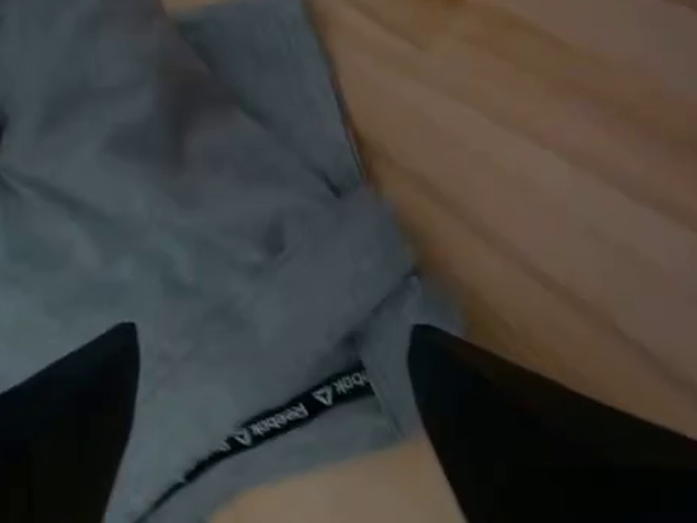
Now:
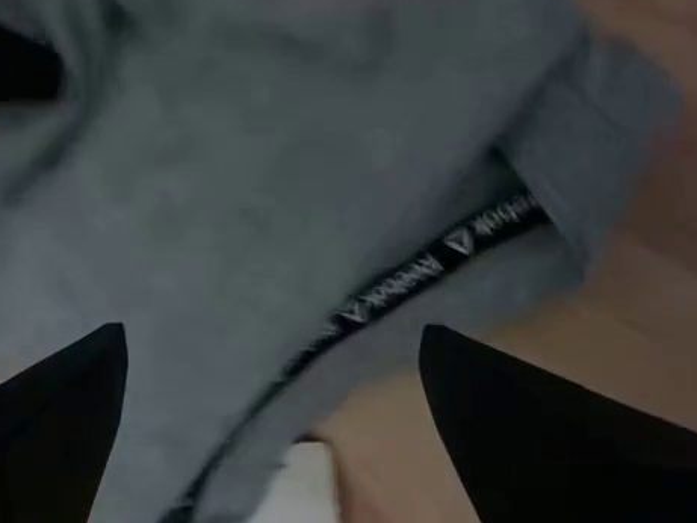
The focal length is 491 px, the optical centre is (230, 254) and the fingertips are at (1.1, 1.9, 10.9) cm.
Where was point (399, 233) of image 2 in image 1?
[278, 388]
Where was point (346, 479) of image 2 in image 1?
out of view
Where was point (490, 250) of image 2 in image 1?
[339, 406]
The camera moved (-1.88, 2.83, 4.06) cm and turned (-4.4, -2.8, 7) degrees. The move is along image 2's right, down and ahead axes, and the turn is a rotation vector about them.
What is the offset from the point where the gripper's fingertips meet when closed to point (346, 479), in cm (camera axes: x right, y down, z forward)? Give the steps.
In image 1: out of view, so can't triangulate
Estimated depth ≈ 15.7 cm
Right of the camera = (x - centre x) * depth / focal length = (346 - 230) * 15.7 / 491 = 3.7 cm
Down from the camera = (y - centre y) * depth / focal length = (479 - 254) * 15.7 / 491 = 7.2 cm
From the fingertips = (right, down, depth) - fingertips = (3.7, 7.2, 15.7) - (1.1, 1.9, 10.9) = (2.6, 5.3, 4.8) cm
Between the fingers? no
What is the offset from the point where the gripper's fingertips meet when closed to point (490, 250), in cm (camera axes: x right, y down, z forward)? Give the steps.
In image 1: (339, 406)
Lens distortion: small
Corrected for the turn = (339, 406) rotated by (4.4, 2.8, -7) degrees = (377, 352)
Parallax in x = 377 - 490 = -113 px
Pixels from centre = 377 - 230 = 147 px
Depth = (focal length * move right - pixels from centre * move ahead) / parallax = (491 * (-1.88) - 147 * 4.06) / (-113) = (-923.08 - 596.82) / (-113) = -1519.9 / (-113) = 13.5 cm
Right of the camera = (x - centre x) * depth / focal length = (490 - 230) * 13.5 / 491 = 7.1 cm
Down from the camera = (y - centre y) * depth / focal length = (250 - 254) * 13.5 / 491 = -0.1 cm
From the fingertips = (right, down, depth) - fingertips = (7.1, -0.1, 13.5) - (1.1, 1.9, 10.9) = (6.0, -2.0, 2.6) cm
Between the fingers? no
